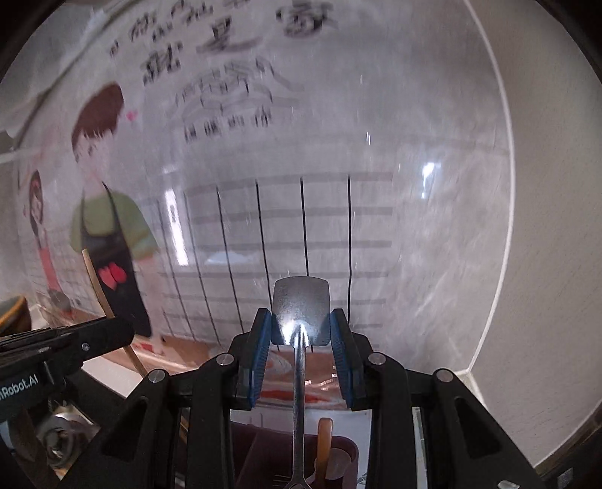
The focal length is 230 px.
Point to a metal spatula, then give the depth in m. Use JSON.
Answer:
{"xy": [301, 301], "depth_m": 0.127}

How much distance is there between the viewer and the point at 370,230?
199 mm

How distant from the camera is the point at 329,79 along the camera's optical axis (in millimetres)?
157

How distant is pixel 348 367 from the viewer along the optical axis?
0.077 meters

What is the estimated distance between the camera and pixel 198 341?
281 mm

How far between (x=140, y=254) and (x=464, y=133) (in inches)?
15.24

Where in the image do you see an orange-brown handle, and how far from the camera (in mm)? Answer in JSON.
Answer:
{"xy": [324, 436], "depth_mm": 153}

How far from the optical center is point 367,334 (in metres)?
0.238

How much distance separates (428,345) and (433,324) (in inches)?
1.27

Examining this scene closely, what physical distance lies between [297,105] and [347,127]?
48 mm

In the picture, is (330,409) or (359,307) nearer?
(359,307)

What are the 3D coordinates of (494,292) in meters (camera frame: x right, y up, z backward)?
(0.228, -0.043, -0.198)

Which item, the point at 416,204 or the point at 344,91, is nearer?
the point at 344,91

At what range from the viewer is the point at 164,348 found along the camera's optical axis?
0.303 metres

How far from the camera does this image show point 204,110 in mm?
179

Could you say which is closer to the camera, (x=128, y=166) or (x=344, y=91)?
(x=344, y=91)

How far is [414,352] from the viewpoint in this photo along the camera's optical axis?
0.783 ft

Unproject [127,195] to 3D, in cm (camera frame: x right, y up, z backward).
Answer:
(-21.5, 7.5, -22.2)

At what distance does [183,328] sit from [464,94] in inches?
16.78

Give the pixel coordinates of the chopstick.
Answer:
(94, 279)
